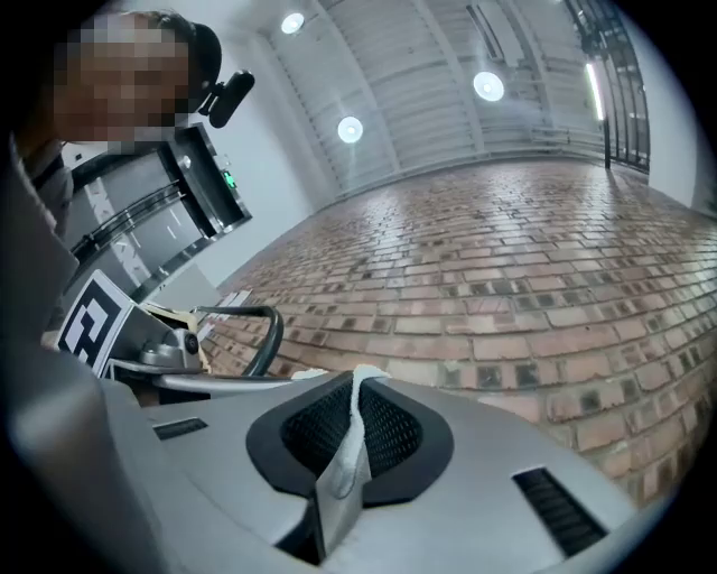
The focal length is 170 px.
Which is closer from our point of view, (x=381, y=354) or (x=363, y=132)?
(x=381, y=354)

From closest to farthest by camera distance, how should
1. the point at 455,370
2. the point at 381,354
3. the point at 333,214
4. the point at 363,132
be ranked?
the point at 455,370 < the point at 381,354 < the point at 333,214 < the point at 363,132

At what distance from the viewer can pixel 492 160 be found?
219.9 centimetres

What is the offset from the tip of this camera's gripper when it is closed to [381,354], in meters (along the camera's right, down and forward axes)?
(0.058, 0.112, 0.270)

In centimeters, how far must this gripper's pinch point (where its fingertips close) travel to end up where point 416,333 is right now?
32.2

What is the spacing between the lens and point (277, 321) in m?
0.252

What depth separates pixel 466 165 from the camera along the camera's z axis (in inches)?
93.37

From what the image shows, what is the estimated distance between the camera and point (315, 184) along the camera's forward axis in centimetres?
391.3

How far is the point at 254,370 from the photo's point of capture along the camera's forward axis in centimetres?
17.3

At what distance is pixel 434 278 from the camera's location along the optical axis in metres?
0.512

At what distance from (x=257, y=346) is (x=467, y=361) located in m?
0.678

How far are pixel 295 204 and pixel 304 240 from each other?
2266mm

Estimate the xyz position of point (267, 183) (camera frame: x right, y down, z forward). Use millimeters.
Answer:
(-1785, -1954, 2736)

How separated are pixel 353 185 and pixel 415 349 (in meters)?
4.708

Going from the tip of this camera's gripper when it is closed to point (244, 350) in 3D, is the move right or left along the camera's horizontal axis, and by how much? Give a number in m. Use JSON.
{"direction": "left", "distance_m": 0.457}

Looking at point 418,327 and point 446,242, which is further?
point 446,242

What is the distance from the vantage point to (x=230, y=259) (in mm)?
2165

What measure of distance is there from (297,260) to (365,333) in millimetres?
955

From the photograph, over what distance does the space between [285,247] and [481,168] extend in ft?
9.209

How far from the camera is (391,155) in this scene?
10.874ft

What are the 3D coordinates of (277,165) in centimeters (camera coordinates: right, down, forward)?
(-173.7, -251.3, 292.0)

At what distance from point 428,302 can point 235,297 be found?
1355 millimetres

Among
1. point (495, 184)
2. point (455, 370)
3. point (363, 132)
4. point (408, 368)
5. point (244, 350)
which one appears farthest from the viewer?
point (363, 132)

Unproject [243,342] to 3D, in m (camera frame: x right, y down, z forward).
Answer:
(-0.504, 0.253, 0.629)

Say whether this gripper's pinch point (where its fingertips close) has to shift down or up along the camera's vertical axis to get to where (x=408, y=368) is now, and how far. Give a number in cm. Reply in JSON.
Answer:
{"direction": "down", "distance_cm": 12.4}

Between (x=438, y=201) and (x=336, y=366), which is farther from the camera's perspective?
(x=438, y=201)

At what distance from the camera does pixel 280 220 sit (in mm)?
3031
